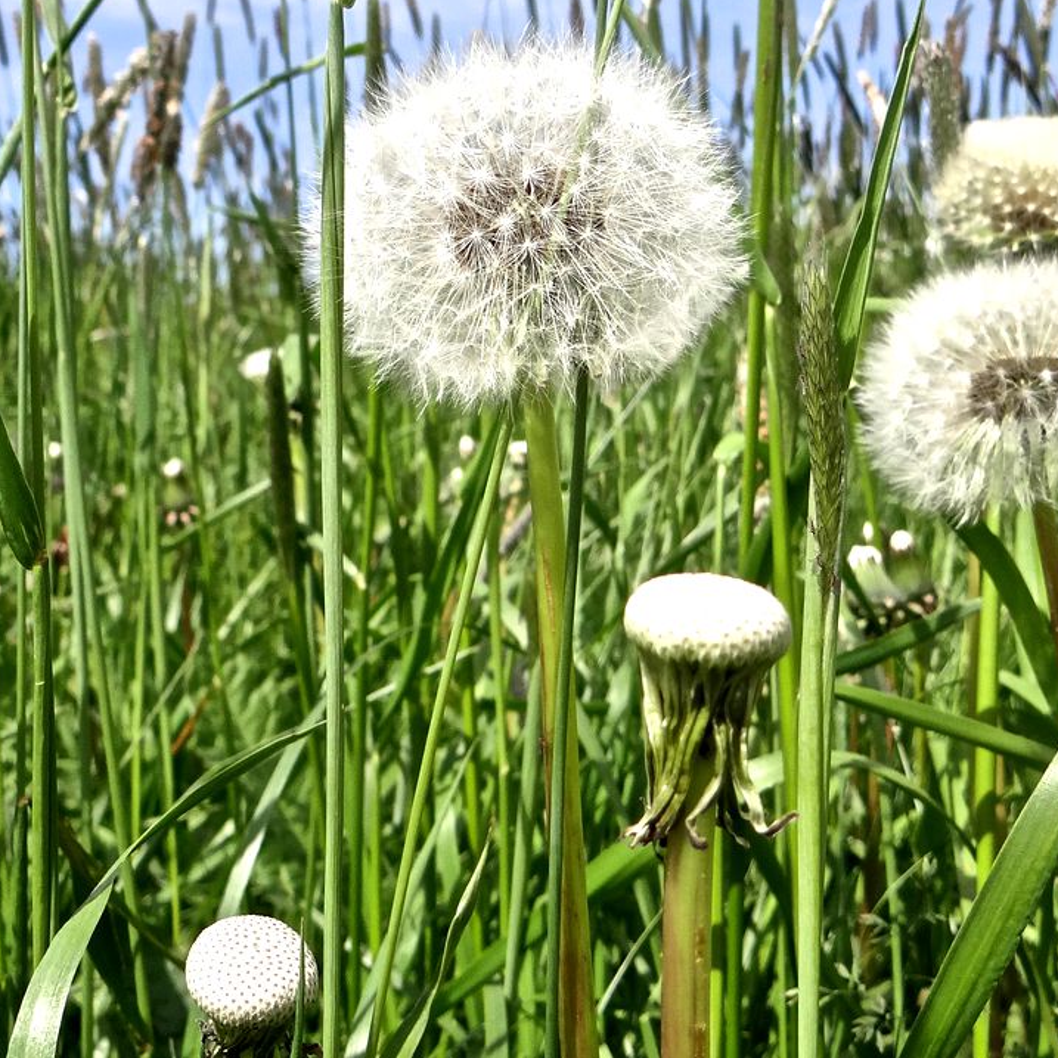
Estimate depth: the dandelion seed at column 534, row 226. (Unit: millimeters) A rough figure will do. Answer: 231
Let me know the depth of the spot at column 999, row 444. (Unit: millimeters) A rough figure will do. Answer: 264
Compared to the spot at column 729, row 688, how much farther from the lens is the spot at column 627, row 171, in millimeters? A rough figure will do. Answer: 44
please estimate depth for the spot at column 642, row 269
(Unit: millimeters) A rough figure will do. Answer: 226
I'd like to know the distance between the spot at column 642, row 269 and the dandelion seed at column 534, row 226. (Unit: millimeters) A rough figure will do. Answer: 15
